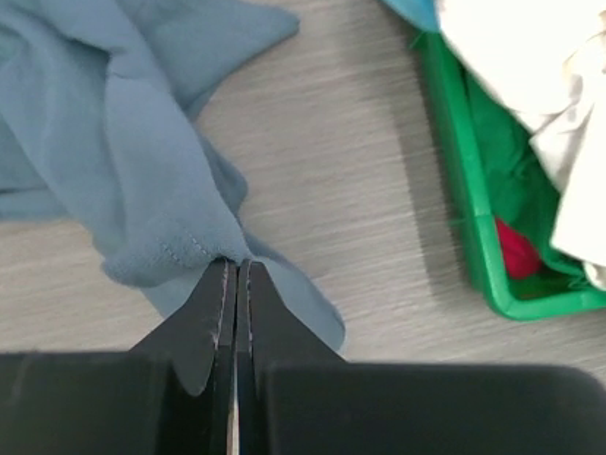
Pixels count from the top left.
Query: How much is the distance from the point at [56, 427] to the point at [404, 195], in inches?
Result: around 14.8 inches
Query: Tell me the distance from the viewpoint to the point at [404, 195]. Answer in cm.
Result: around 39.7 centimeters
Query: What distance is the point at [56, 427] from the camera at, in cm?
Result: around 3.2 centimeters
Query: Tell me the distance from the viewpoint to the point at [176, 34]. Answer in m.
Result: around 0.393 meters
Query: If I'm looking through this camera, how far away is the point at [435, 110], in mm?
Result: around 398 millimeters
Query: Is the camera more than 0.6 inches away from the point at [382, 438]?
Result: yep
